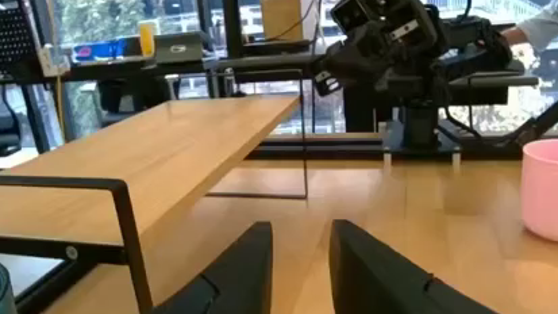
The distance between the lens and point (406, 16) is 56 centimetres.
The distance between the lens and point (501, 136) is 74 centimetres.
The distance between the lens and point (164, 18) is 254 centimetres.
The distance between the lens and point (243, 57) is 105 centimetres.
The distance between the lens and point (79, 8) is 263 centimetres.
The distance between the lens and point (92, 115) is 205 centimetres.
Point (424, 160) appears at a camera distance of 73 centimetres.
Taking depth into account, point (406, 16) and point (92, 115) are 182 centimetres apart.
